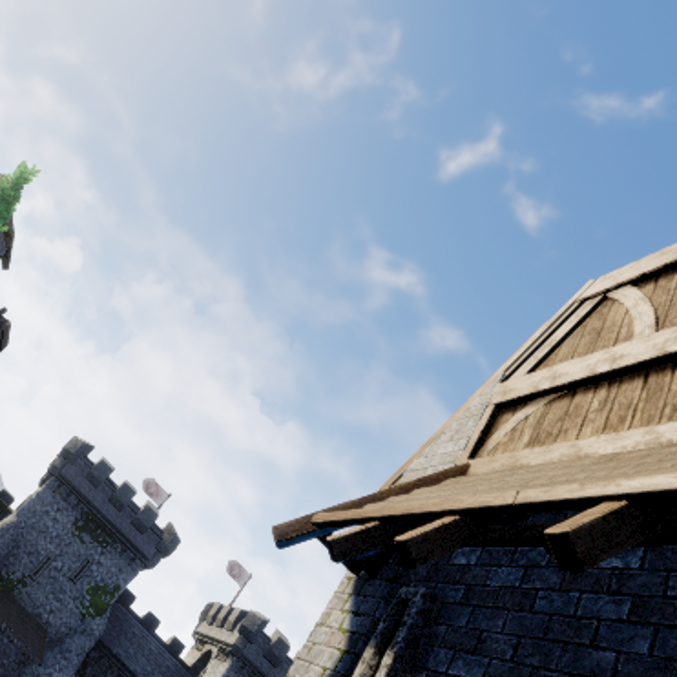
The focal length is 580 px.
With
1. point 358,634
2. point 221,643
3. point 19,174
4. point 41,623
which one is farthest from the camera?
point 221,643

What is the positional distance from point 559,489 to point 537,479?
986mm

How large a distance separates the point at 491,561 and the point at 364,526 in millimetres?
1056

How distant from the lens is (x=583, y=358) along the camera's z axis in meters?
6.51

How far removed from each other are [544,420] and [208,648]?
5338 cm

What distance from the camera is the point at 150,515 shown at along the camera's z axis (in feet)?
150

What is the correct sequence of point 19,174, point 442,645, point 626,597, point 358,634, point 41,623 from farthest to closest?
point 41,623 → point 19,174 → point 358,634 → point 442,645 → point 626,597

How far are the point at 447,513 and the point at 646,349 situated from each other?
264 cm

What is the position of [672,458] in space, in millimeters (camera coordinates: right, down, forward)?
(2036, 721, 4046)

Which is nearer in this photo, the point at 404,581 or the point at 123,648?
the point at 404,581

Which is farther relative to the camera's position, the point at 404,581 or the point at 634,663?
the point at 404,581

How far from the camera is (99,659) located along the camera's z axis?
44.7m

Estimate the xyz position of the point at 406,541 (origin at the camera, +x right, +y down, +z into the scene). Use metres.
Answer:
(0.42, 1.35, 4.20)

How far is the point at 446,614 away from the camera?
16.8 feet

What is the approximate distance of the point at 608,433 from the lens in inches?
215

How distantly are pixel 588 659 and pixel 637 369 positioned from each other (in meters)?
2.79

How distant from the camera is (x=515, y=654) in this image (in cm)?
433

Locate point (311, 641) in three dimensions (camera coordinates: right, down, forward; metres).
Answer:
(-0.33, 3.01, 6.17)

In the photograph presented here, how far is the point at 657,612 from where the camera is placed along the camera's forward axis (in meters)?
3.84

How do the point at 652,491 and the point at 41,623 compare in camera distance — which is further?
the point at 41,623

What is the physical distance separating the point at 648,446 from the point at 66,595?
46.8 m

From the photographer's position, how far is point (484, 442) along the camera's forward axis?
689 centimetres

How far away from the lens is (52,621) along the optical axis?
135 feet
